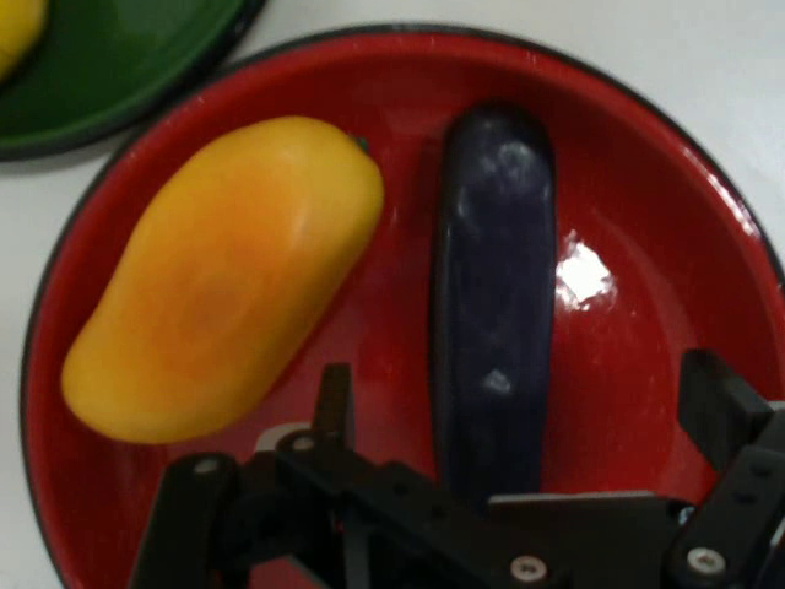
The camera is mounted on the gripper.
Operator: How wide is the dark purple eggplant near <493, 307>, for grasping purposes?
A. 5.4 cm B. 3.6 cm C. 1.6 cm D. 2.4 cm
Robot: B.
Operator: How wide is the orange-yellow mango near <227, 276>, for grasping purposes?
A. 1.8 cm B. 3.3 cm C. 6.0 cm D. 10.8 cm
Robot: C.
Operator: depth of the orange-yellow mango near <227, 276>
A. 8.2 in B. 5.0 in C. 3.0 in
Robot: A.
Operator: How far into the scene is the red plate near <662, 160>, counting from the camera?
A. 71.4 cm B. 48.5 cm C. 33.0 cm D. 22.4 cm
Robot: D.
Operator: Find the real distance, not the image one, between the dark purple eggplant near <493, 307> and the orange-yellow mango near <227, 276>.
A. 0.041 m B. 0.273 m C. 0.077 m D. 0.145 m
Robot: C.
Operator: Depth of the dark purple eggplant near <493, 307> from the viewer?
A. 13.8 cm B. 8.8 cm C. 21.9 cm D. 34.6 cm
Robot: C.
